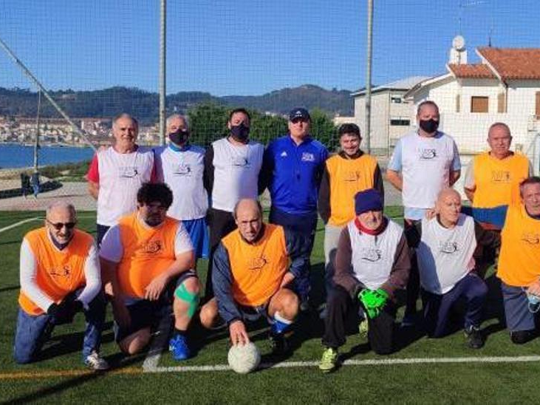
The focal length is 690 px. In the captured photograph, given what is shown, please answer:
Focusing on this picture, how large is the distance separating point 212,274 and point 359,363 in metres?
1.23

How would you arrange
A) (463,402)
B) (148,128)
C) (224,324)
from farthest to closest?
(148,128), (224,324), (463,402)

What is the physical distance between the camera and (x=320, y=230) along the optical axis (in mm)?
11633

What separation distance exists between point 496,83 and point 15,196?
23742 mm

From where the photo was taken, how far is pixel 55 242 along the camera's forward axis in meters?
4.99

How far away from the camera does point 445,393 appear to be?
4237 millimetres

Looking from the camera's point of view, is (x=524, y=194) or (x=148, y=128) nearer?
(x=524, y=194)

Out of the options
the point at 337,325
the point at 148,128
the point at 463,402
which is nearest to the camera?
the point at 463,402

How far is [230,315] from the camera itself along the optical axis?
192 inches

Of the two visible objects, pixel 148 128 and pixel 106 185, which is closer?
pixel 106 185

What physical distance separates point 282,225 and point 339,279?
50.8 inches

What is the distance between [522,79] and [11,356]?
33021mm

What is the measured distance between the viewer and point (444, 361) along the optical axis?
15.9 ft

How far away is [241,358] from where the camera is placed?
15.2ft

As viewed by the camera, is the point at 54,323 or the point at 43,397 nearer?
the point at 43,397

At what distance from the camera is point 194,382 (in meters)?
4.51

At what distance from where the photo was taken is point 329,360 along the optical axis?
15.4ft

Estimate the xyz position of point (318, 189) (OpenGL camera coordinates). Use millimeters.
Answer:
(440, 116, -6227)

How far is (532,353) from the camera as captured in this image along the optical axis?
5.04 metres

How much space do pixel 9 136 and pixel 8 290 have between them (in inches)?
419

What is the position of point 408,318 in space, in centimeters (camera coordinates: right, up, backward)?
(117, -98, -576)

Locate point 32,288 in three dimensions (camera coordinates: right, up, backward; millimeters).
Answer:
(-1626, -591, -4898)

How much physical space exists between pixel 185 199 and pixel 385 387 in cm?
261
